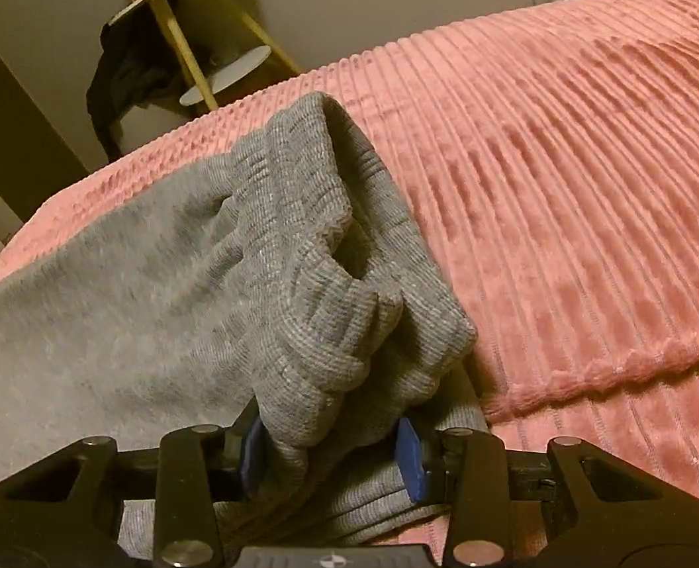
At which pixel can you see the bedspread, and how far away, in centimetres? If it isn't there, say 'absent'.
(x=625, y=190), 18.4 centimetres
Estimate the distance between the camera and the pants near (x=115, y=323). Reply in plain English. If it isn't there, say 'absent'.
I'd say 20.4 centimetres.
